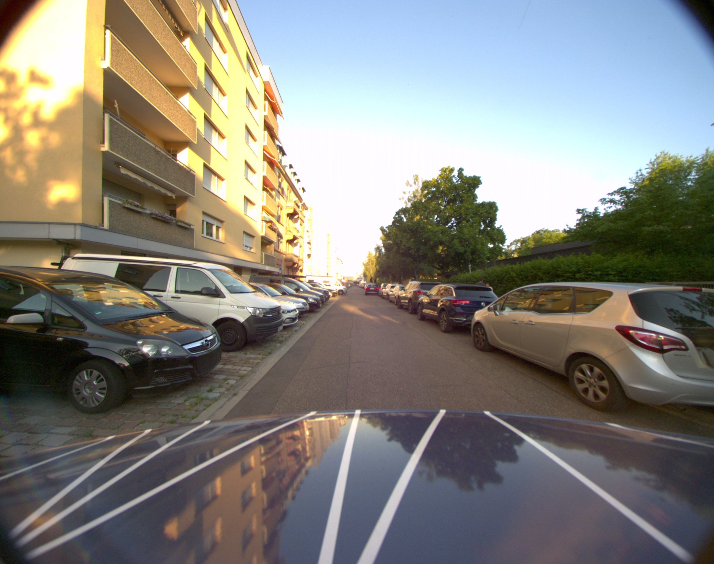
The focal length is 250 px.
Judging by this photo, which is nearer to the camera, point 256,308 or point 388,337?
point 256,308

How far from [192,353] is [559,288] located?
12.1m

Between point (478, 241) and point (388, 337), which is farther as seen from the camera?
point (478, 241)

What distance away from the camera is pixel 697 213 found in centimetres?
958

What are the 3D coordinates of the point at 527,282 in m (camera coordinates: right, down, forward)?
(7.95, -0.09, 11.77)

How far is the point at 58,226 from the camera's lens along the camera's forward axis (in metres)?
7.76

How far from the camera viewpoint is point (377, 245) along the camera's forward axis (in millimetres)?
66587

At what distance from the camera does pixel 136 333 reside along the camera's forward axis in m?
3.36

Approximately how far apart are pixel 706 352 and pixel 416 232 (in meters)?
23.9

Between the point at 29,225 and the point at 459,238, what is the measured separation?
888 inches

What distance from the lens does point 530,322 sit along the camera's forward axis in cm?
421

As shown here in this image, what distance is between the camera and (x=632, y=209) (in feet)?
34.1

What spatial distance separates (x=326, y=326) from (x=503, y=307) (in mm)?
6550

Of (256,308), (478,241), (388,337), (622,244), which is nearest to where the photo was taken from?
(256,308)

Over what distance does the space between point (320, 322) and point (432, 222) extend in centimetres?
1670

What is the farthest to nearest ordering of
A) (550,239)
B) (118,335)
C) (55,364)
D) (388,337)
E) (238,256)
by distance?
(550,239), (238,256), (388,337), (118,335), (55,364)

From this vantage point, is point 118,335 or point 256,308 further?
point 256,308

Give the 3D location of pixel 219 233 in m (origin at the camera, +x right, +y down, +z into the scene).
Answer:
(-8.97, -3.32, 16.23)

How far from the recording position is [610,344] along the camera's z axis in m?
2.87

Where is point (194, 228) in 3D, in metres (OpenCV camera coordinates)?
(-8.70, -2.97, 13.28)

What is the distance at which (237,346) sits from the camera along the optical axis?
549 centimetres

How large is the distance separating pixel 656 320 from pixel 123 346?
6.15 metres

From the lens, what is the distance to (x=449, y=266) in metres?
25.3
